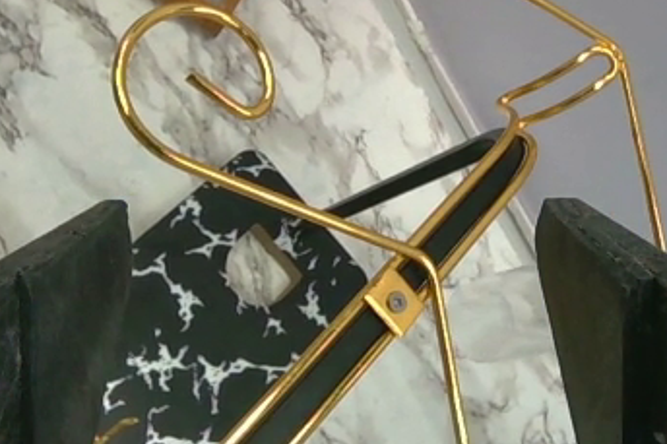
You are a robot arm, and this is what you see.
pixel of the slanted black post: (317, 392)
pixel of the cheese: not in the image
